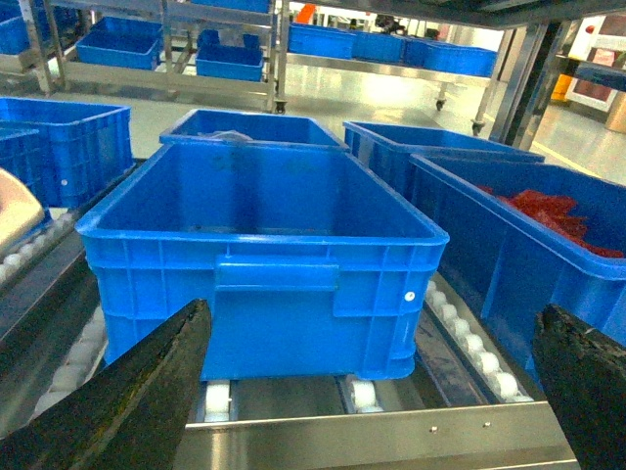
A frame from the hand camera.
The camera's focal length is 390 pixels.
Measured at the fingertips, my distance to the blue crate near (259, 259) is 9.0 inches.
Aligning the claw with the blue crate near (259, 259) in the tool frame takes 2.5 inches to the left and 4.1 inches down.
